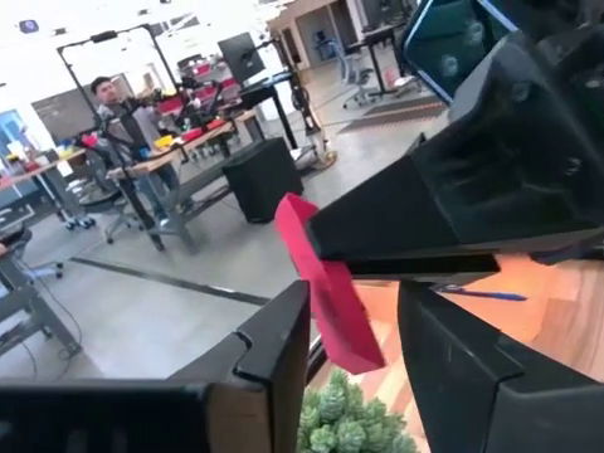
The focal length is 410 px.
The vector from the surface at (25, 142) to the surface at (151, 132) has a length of 6 feet.
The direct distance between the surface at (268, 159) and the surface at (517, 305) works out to 11 feet.
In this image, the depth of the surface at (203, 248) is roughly 13 feet.
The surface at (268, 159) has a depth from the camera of 12 feet.
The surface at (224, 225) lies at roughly 14 feet from the camera.
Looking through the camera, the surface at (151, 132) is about 13 feet away.
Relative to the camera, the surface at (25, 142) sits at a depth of 16 feet.
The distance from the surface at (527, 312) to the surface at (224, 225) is 13 feet.
